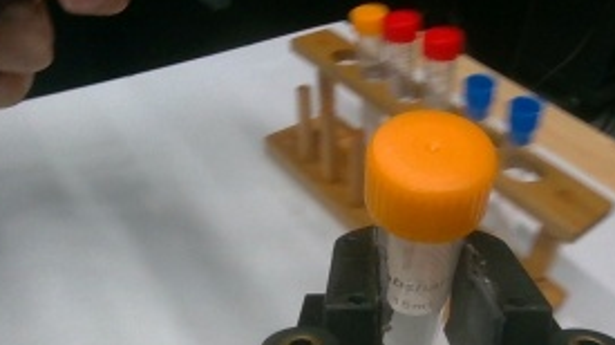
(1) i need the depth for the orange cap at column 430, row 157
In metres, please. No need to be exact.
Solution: ~0.06m
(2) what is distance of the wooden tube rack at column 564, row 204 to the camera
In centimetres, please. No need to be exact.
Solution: ~23cm
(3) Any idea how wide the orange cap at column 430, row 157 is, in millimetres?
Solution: ~16mm
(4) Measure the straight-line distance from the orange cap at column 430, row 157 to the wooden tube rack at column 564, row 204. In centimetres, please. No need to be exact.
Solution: ~19cm
